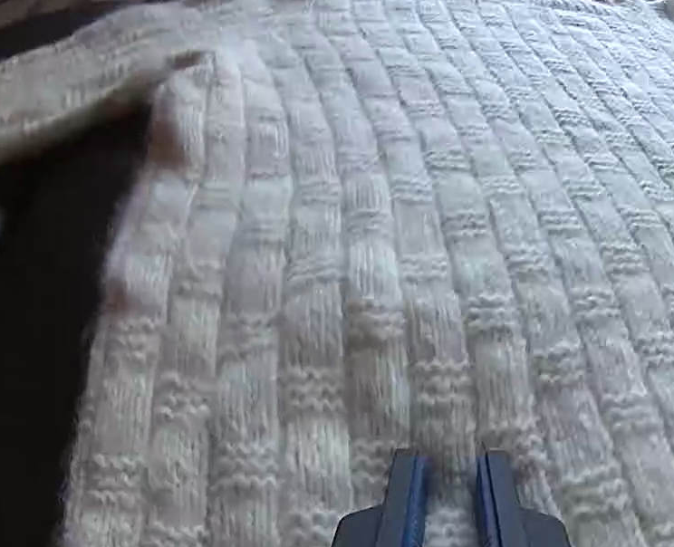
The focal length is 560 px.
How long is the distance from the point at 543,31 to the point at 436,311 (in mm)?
240

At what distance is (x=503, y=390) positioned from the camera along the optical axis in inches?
5.05

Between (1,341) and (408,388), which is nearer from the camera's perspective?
(408,388)

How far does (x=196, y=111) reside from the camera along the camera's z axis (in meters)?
0.21

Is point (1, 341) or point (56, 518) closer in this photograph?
point (56, 518)

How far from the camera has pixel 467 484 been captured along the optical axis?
11.3 centimetres

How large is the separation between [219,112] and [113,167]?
4.8 cm

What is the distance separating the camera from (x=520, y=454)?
11.7 cm

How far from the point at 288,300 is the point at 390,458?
5.2 centimetres

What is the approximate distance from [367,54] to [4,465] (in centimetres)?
22.9

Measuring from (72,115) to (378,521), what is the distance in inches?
8.25

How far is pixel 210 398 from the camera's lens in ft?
0.43

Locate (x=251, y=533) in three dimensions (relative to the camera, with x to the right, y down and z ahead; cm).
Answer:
(-2.0, 5.4, 10.8)

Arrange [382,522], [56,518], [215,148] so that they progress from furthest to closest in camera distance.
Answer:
[215,148] → [56,518] → [382,522]

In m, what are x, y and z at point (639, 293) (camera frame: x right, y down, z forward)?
(0.090, 0.005, 0.149)

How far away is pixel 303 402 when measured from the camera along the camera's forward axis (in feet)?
0.43

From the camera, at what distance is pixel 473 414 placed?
12.4 centimetres

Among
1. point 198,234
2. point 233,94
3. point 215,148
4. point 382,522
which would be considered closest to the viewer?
point 382,522

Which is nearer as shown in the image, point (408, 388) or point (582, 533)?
point (582, 533)

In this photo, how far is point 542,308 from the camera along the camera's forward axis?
14.5cm

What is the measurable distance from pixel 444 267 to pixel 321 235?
38 millimetres

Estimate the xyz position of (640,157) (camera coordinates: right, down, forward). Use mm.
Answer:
(125, -52, 205)

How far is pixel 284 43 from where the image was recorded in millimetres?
268
